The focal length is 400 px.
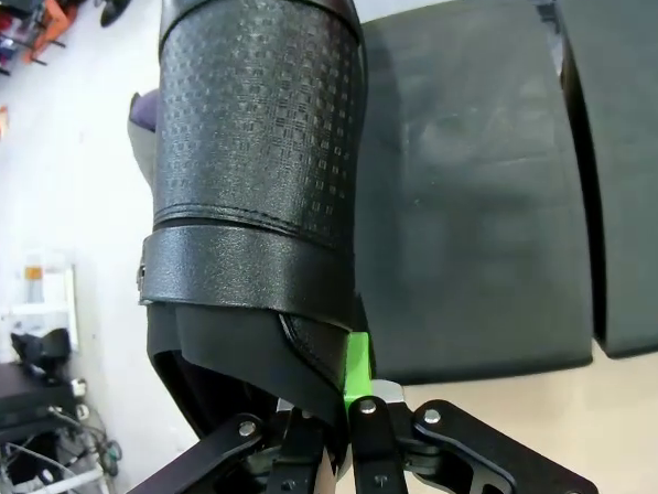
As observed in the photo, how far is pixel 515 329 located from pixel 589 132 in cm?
13.8

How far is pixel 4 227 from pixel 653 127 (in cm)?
379.5

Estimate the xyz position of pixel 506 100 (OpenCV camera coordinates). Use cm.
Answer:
(10.9, -9.0, 21.9)

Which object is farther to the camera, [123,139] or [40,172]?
[40,172]

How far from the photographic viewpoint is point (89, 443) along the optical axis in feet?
6.262

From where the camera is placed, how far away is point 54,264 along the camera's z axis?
2152 mm

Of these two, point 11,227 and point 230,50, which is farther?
point 11,227

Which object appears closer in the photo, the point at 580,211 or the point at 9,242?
the point at 580,211

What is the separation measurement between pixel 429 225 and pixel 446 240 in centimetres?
1.5

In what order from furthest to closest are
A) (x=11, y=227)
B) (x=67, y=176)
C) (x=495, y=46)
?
(x=11, y=227) → (x=67, y=176) → (x=495, y=46)

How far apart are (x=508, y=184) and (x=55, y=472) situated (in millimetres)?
2761

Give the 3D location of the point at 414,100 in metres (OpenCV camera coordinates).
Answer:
(0.054, -0.093, 0.238)

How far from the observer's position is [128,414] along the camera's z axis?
1807mm

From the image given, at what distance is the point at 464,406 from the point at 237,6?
1.102ft

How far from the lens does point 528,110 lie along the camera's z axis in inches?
8.47

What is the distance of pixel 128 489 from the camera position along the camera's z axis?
72.22 inches

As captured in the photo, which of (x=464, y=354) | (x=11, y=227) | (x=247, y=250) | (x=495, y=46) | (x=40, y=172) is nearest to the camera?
(x=247, y=250)

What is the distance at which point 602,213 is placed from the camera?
21.2 cm

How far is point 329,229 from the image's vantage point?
107mm

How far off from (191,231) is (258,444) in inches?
2.29

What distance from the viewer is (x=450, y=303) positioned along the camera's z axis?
0.846 feet

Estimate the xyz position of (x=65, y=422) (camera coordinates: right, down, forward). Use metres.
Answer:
(-1.523, 1.003, 1.787)

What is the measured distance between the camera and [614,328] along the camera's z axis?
218mm
